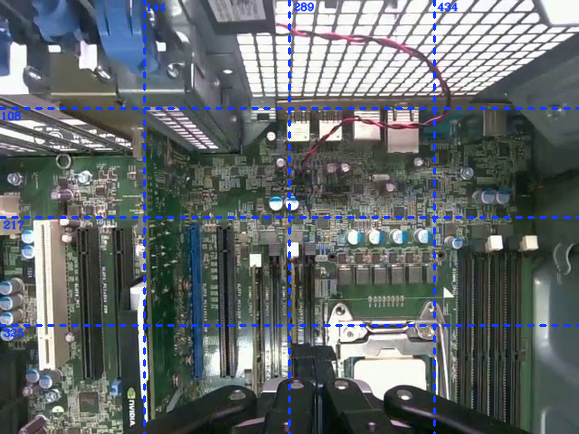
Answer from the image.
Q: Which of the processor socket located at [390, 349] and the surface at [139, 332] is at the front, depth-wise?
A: That would be the surface at [139, 332].
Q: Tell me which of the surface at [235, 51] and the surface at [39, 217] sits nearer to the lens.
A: Going with the surface at [235, 51].
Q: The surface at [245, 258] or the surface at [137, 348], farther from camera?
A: It's the surface at [245, 258].
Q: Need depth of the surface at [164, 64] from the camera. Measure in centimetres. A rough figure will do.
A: Roughly 10 centimeters from the viewpoint.
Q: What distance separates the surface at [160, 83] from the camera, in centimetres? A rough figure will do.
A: Looks like 10 centimeters.
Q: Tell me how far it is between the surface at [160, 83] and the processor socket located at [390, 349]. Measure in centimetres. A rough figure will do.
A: Looks like 19 centimeters.
